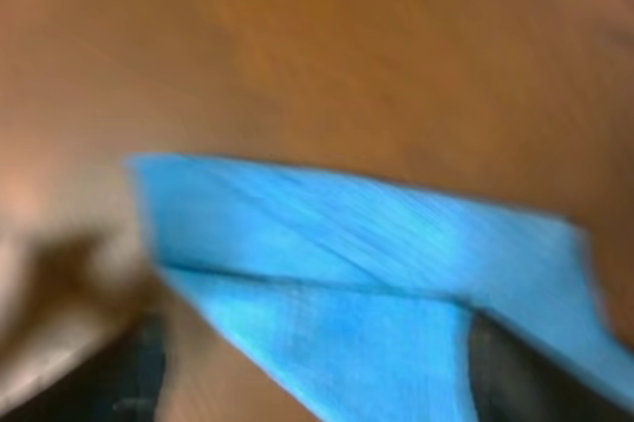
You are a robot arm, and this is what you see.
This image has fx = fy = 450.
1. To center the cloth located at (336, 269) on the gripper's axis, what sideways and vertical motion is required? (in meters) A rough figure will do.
Go 0.02 m to the right and 0.12 m down.
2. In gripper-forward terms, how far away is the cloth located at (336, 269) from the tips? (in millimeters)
Approximately 193 mm.
